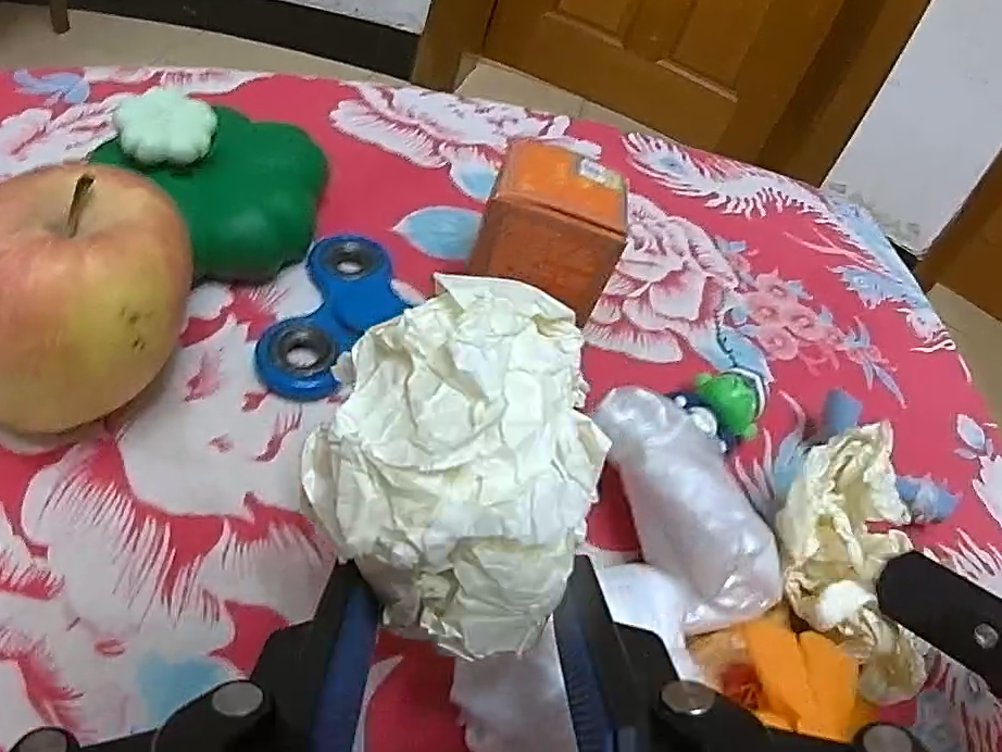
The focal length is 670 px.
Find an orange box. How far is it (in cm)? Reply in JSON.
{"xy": [555, 210], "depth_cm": 19.6}
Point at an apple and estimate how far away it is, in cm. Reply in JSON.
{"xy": [60, 288], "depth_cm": 12.6}
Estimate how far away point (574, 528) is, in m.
0.105
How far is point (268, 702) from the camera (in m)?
0.076
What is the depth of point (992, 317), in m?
1.639
